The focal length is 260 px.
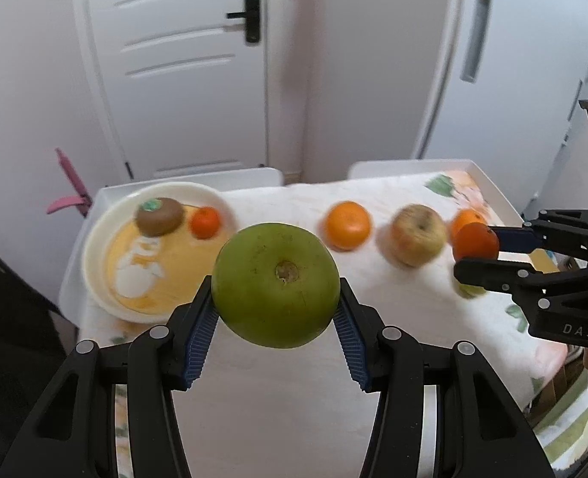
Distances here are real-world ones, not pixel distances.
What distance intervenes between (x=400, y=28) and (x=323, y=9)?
1.646ft

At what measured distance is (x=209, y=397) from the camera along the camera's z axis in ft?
0.648

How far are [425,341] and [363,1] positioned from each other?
0.730 meters

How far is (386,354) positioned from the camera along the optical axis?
0.073 meters

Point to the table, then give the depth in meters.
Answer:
(270, 403), 0.200 meters

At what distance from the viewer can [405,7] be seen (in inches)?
12.91

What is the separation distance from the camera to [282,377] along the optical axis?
0.217 m

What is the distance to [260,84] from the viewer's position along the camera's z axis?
1001mm

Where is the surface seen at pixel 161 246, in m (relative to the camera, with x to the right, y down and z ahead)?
(-0.160, 0.012, 0.291)

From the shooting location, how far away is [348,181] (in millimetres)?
388

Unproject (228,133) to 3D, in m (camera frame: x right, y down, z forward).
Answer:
(-0.311, -0.504, 1.160)

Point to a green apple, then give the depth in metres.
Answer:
[276, 285], 0.086 metres

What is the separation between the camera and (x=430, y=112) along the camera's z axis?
40.1 centimetres

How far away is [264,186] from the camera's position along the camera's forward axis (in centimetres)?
36.6

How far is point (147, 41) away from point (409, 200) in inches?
43.45

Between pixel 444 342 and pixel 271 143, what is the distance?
1.210 meters

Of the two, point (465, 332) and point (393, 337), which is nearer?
point (393, 337)

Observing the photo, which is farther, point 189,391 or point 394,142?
point 394,142

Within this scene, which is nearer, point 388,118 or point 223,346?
point 223,346
